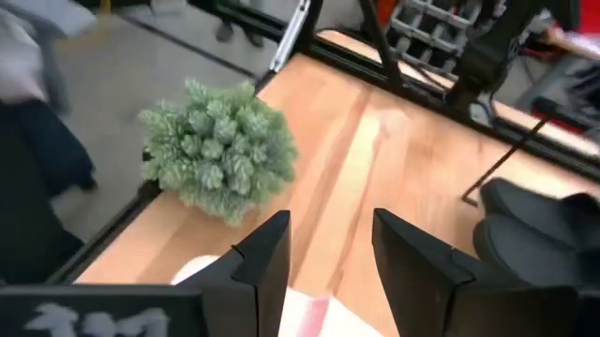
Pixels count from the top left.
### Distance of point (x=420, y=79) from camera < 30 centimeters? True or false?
false

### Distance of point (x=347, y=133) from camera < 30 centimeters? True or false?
false

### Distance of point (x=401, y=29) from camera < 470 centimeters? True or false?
true

